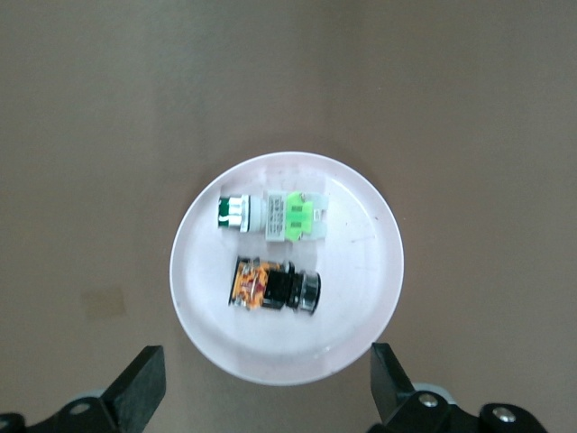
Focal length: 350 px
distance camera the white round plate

That's 29.8 centimeters.

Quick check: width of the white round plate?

Something like 18.7 centimeters.

